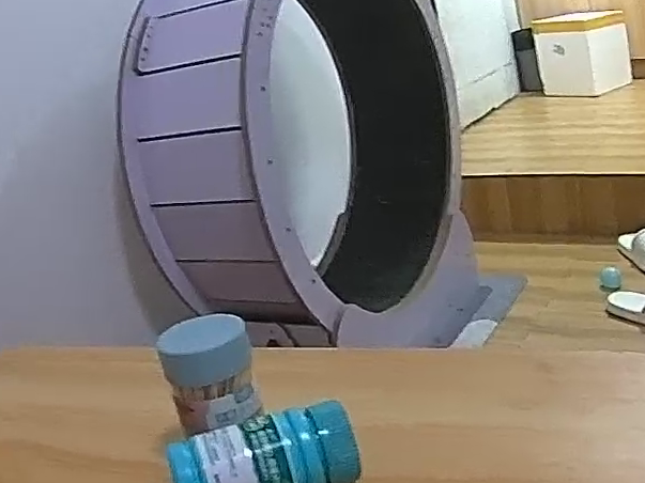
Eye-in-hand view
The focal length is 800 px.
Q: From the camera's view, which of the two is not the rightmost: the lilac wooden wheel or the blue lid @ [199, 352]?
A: the blue lid
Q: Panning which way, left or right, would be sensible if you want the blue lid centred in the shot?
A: left
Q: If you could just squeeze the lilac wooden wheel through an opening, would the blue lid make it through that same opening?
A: yes
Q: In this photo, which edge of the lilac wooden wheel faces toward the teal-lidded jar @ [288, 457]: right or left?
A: left
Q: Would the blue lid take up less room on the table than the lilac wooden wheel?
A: yes
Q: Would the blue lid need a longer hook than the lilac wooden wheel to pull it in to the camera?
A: no
